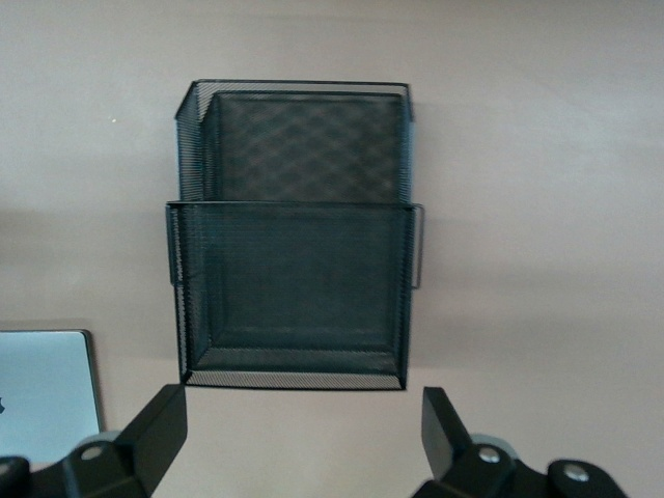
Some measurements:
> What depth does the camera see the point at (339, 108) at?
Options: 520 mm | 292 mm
520 mm
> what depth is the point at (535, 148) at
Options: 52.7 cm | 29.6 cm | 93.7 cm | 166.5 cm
52.7 cm
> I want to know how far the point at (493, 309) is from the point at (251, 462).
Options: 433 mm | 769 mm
433 mm
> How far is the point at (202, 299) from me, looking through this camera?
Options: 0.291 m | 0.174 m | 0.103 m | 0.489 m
0.489 m
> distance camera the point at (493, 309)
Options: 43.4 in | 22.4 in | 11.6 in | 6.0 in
22.4 in
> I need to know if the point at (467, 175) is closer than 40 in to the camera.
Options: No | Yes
Yes
